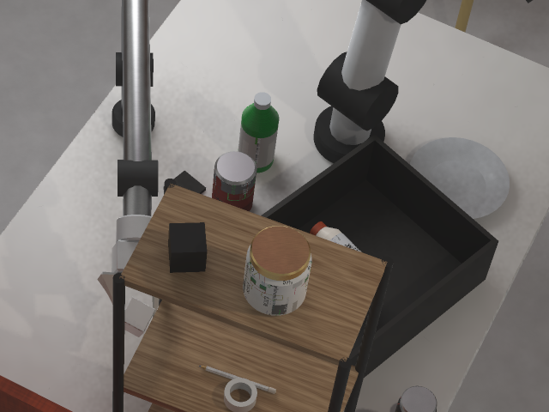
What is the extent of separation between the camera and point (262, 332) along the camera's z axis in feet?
6.66

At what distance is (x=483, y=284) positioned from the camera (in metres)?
2.80

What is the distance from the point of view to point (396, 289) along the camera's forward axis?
9.098ft

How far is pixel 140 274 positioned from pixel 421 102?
1108 millimetres

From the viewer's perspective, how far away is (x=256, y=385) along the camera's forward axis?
2.30 meters

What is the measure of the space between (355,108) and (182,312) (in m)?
0.61

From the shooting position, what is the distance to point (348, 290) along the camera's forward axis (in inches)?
81.73

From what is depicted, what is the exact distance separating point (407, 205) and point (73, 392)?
2.269 ft

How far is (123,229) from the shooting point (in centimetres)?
253.9

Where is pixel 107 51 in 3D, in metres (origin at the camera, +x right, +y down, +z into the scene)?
(-0.421, -0.389, 4.009)

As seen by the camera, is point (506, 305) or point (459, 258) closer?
point (459, 258)

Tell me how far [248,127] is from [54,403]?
76.3cm

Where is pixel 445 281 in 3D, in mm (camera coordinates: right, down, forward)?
(286, 125, 2651)

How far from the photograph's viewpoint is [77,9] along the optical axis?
408.3cm

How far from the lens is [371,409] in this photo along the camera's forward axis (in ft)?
8.64

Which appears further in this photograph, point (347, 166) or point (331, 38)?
point (331, 38)

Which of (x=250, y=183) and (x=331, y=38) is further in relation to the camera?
(x=331, y=38)
